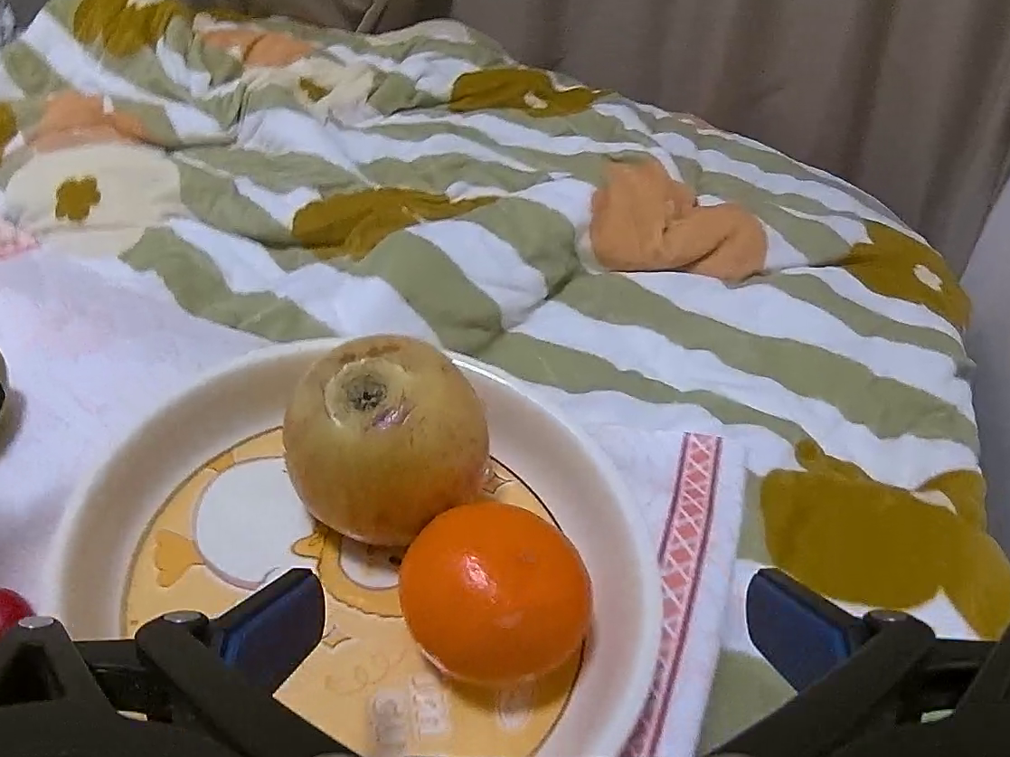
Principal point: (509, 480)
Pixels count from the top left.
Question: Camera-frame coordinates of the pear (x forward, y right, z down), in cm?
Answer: (20.1, -4.4, 0.7)

